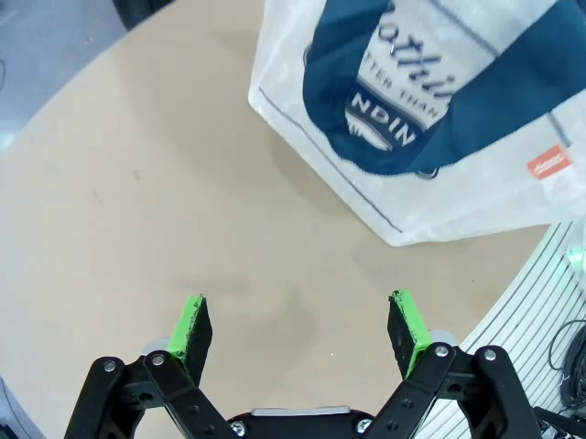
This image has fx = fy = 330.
### How much distance separates the camera from the small red tag seen at (548, 163)? Say it as you would aloud.
one hundred fifty-three millimetres

### Find the distance between the navy oval logo seen at (385, 119) and the small red tag seen at (548, 163). Say it as you would aloud.
one hundred twenty-six millimetres

### I'm trying to figure out if the navy oval logo seen at (385, 119) or pixel (321, 323) is closer to the camera. Which?
the navy oval logo seen at (385, 119)

### Checking: how far is pixel (256, 330) from pixel (10, 306)? Say it as you would aloud.
three hundred forty-six millimetres

### Give the depth of pixel (256, 330) relative to the camera. Say it as you would aloud.
three hundred forty-six millimetres

### How far is pixel (459, 282) from me, looking through this camera? Say it as you would aloud.
three hundred sixty-three millimetres

### Estimate, in the real 3D scene, the distance from pixel (165, 250) to pixel (321, 323). Say it as you would aloud.
one hundred ninety millimetres

### How far back from the lens is pixel (466, 262)? Say it as you would aloud.
three hundred sixty-seven millimetres

